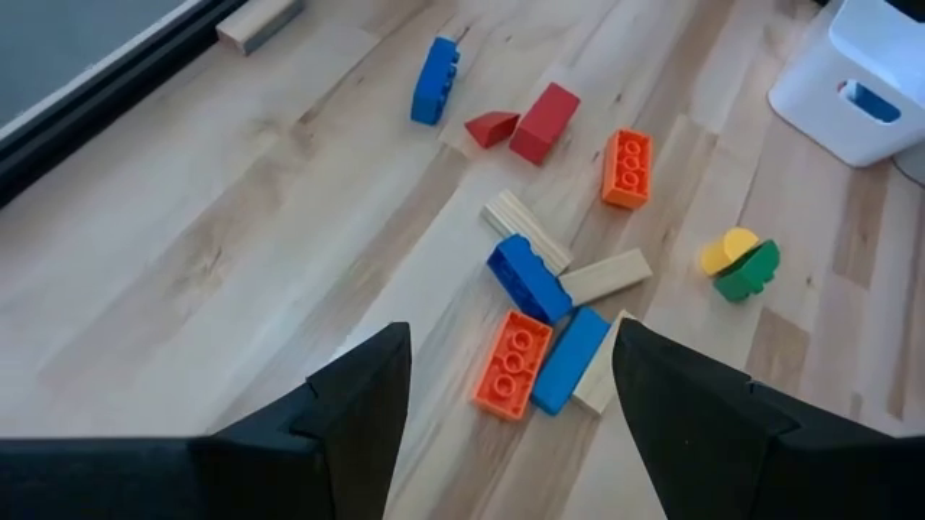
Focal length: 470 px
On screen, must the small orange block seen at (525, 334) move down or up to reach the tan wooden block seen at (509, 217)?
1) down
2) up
2)
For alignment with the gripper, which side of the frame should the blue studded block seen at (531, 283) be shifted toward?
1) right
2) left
2)
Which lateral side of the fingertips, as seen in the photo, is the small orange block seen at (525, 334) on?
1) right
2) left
1)
